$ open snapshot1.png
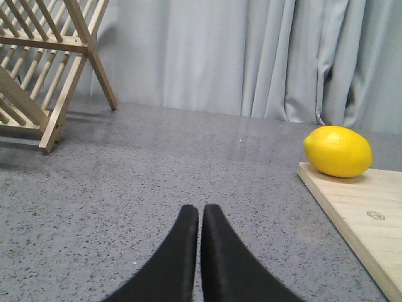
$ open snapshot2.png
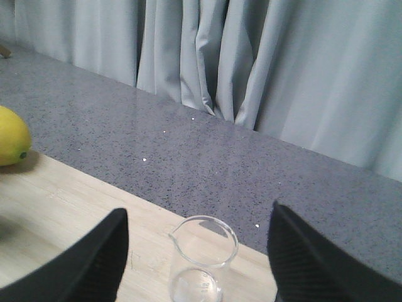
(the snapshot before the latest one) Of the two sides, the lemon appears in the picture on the right.
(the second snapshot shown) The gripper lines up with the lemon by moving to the left.
